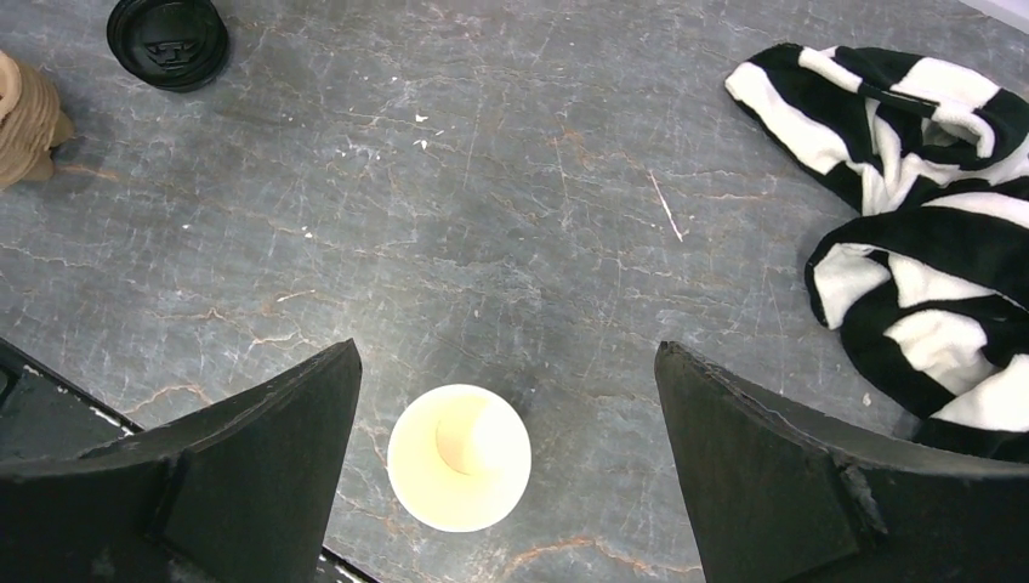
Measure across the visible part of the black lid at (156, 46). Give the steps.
Physical size ≈ 9.6 cm
Opposite edges: (111, 46), (228, 46)
Size in pixels = 228 - 111 = 117 px
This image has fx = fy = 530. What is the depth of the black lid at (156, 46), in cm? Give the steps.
Distance from the camera = focal length · physical size / size in pixels = 530 · 9.6 / 117 = 43.5 cm
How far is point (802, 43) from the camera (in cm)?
47.9
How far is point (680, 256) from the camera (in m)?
0.451
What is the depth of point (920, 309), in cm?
40.1
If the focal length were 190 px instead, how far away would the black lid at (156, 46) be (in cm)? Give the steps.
Distance from the camera = focal length · physical size / size in pixels = 190 · 9.6 / 117 = 15.6 cm
